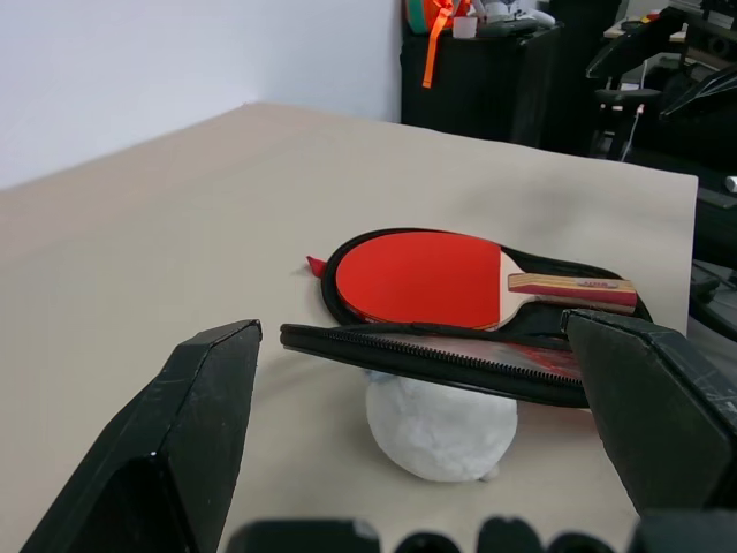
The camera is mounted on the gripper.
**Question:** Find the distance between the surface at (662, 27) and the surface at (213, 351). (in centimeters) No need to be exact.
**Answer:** 40

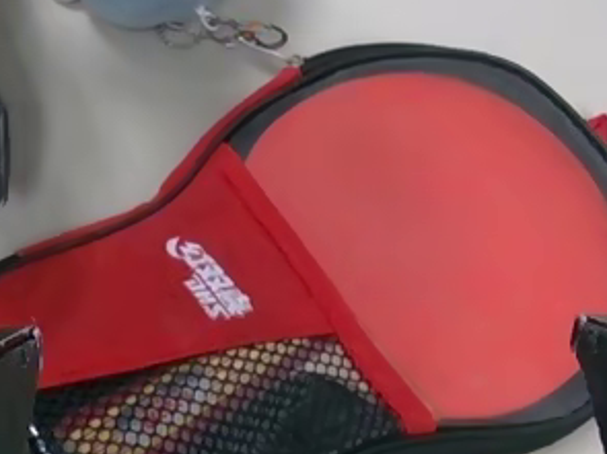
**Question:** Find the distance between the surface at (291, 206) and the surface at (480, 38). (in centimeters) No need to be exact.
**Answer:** 15

